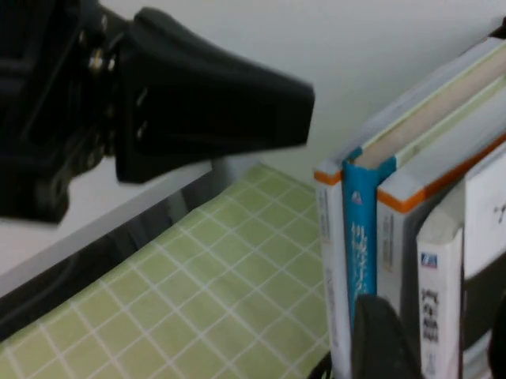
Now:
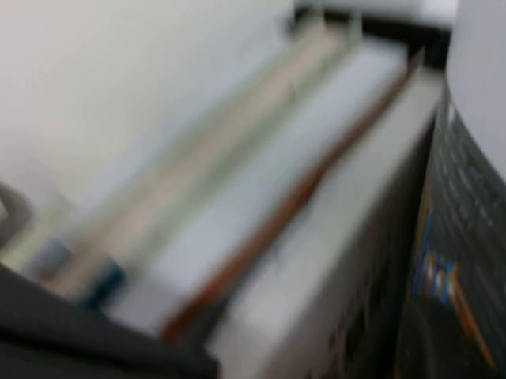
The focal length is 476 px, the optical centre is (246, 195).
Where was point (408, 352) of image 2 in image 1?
on the gripper
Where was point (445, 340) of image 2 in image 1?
on the gripper
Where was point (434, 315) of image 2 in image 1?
on the gripper
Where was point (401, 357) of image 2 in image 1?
on the gripper
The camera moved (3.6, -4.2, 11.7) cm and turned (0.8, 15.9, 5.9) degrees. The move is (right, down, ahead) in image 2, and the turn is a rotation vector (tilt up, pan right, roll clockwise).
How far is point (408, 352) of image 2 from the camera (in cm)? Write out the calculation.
Same point in image 1: it moves with the camera, so can't triangulate
Estimated depth ≈ 10.9 cm
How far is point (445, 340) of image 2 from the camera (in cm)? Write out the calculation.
Same point in image 1: it moves with the camera, so can't triangulate
Estimated depth ≈ 8.9 cm
